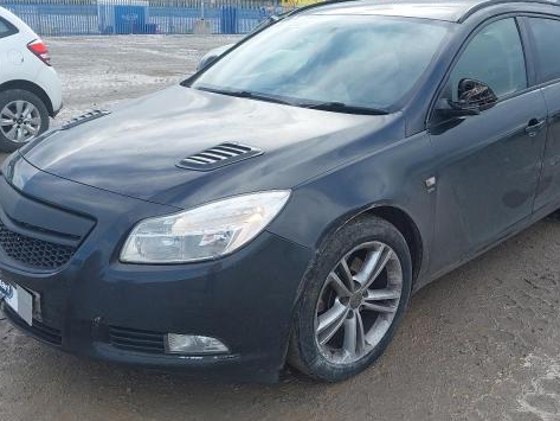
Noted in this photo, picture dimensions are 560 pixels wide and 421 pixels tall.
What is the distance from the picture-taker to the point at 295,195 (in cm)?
271

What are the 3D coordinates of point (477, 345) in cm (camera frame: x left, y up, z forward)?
(-101, -69, 343)

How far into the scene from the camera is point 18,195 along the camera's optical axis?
2959 millimetres

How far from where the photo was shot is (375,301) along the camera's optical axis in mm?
3186

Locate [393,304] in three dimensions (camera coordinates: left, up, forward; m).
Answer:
(-0.55, -0.45, 3.25)

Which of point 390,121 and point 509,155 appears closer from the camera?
point 390,121

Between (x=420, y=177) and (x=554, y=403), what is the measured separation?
3.81 feet

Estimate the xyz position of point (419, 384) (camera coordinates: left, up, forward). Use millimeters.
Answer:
(-640, -797, 3087)

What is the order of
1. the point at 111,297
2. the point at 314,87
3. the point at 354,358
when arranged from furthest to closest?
the point at 314,87 → the point at 354,358 → the point at 111,297

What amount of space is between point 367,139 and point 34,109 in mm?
5325

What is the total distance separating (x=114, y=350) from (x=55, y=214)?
604mm

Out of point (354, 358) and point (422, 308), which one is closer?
point (354, 358)

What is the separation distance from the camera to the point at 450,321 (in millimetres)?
3692

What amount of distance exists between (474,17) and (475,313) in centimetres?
168

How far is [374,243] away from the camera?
303 cm

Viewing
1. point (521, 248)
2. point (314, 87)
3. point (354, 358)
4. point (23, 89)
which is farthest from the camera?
point (23, 89)

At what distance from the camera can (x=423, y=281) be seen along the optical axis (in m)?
3.45

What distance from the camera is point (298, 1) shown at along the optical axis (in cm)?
3505

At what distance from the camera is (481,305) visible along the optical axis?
389cm

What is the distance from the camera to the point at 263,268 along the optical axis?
8.48 ft

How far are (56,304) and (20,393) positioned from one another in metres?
0.59

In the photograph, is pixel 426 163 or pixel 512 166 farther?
pixel 512 166

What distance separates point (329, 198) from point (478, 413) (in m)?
1.12
